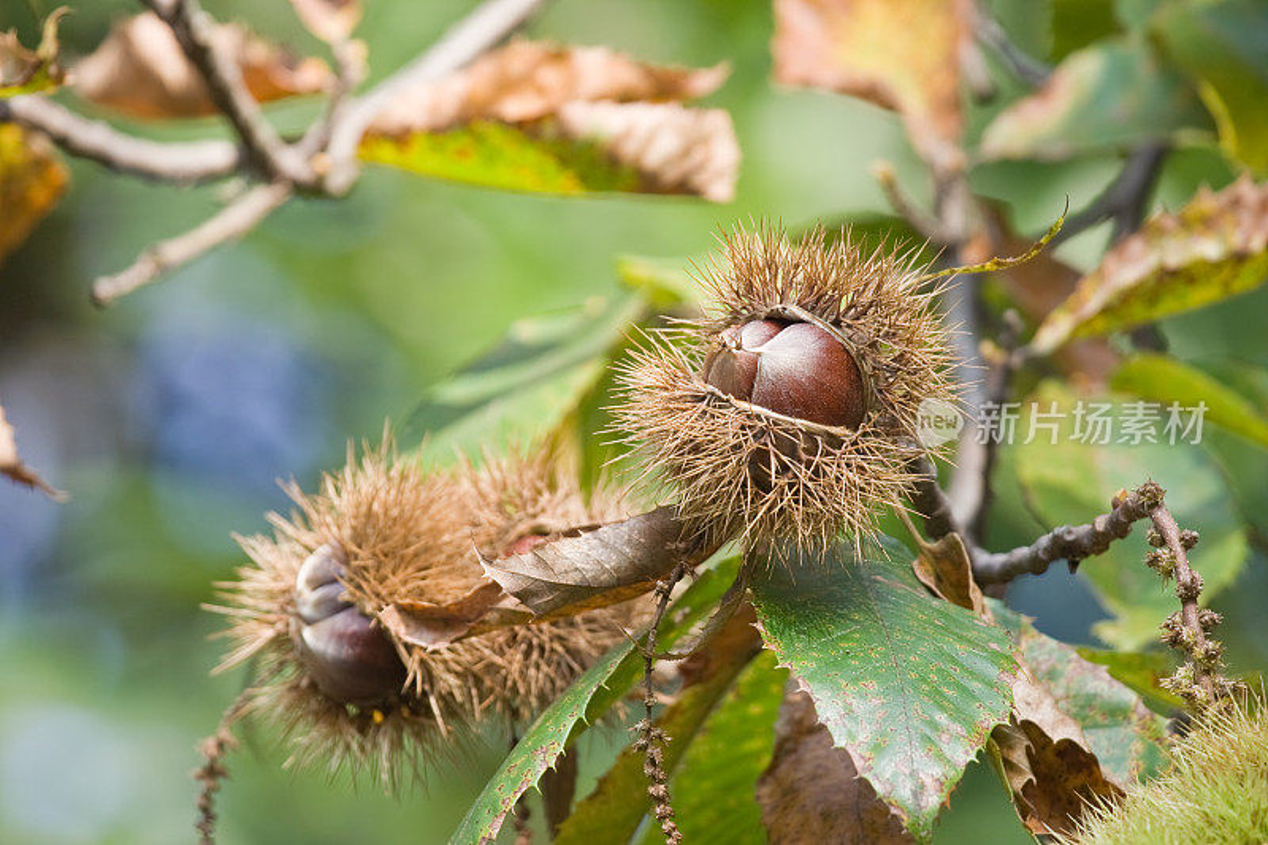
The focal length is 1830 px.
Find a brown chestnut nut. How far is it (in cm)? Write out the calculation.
Position in the image: (790, 371)
Edges: (717, 349), (864, 395)
Span in the image = √((864 - 717)² + (395 - 349)²) = 154 px
True span ≈ 3.0 cm
Distance = focal length × true span / span in the image = 1830 × 3.0 / 154 = 35.6 cm
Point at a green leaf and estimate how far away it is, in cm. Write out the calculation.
Position in the image: (889, 671)
Edges: (794, 554), (962, 772)
Span in the image = √((962 - 794)² + (772 - 554)²) = 275 px
True span ≈ 5.3 cm
Distance = focal length × true span / span in the image = 1830 × 5.3 / 275 = 35.3 cm
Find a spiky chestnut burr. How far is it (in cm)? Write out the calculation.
Position in the image: (406, 563)
Edges: (222, 665), (618, 509)
Span in the image = √((618 - 222)² + (665 - 509)²) = 426 px
True span ≈ 9.6 cm
Distance = focal length × true span / span in the image = 1830 × 9.6 / 426 = 41.2 cm
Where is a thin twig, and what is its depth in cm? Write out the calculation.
Position in the image: (996, 400)
Edges: (973, 536), (1013, 311)
Span in the image = √((1013 - 973)² + (536 - 311)²) = 229 px
True span ≈ 5.9 cm
Distance = focal length × true span / span in the image = 1830 × 5.9 / 229 = 47.1 cm
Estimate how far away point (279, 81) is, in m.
0.582
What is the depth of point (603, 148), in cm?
50.4
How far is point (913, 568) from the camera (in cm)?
38.1
